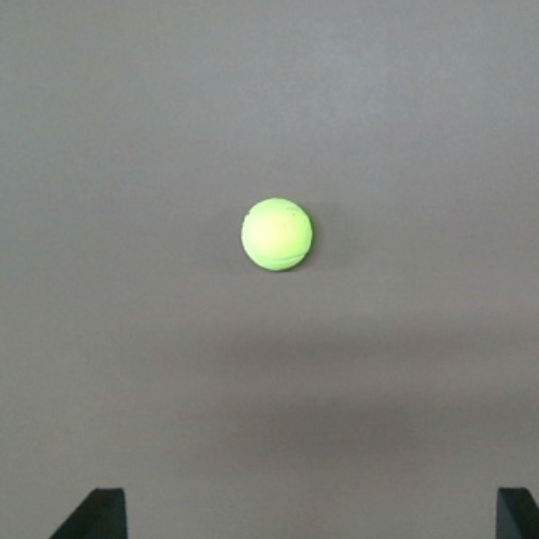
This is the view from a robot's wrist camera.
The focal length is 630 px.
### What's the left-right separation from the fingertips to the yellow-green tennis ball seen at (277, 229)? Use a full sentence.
The lateral move that lines the hand up with the yellow-green tennis ball seen at (277, 229) is 5.9cm left.

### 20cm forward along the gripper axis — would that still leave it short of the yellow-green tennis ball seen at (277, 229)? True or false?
true

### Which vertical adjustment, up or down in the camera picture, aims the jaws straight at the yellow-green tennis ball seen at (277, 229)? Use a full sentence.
In the wrist camera frame, the gripper points at the yellow-green tennis ball seen at (277, 229) by going up.

